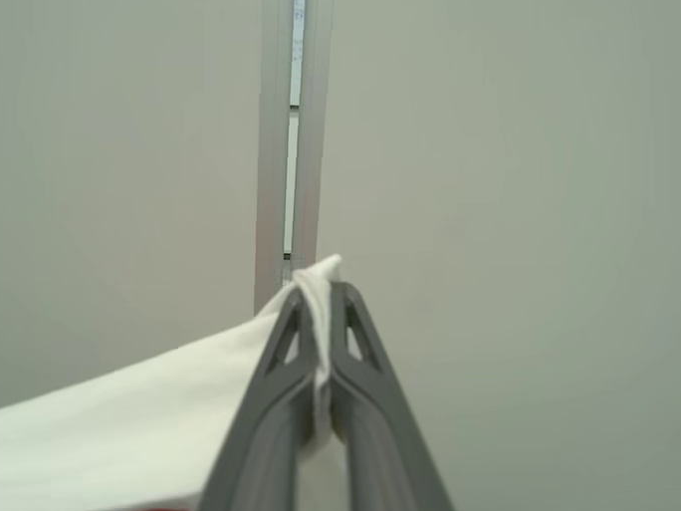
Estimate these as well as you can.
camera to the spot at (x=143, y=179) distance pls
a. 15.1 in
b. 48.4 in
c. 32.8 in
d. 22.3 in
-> d
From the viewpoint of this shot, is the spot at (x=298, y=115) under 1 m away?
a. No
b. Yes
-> b
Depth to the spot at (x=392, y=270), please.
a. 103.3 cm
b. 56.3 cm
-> b
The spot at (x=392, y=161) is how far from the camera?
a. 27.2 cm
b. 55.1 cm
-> b
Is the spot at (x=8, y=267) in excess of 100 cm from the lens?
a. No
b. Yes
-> a
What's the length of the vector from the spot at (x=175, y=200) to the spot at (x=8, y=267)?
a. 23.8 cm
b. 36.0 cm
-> a
